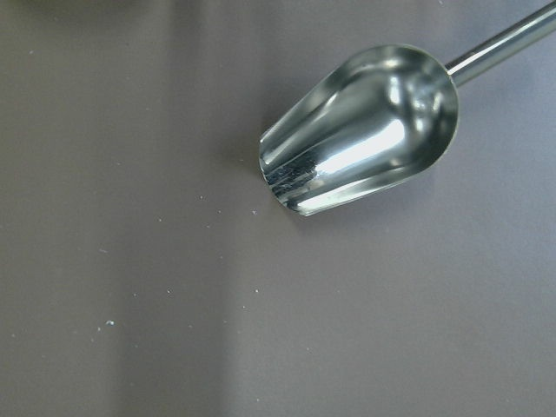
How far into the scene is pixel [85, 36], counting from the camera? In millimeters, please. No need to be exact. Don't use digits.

three hundred twenty-two millimetres

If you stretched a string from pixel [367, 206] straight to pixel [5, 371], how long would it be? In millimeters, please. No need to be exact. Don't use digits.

three hundred seventeen millimetres

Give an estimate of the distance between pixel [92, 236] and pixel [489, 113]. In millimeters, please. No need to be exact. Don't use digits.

three hundred thirty millimetres

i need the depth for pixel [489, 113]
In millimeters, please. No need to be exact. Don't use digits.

three hundred eighteen millimetres

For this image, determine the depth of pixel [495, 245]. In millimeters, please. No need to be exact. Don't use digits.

three hundred seventeen millimetres

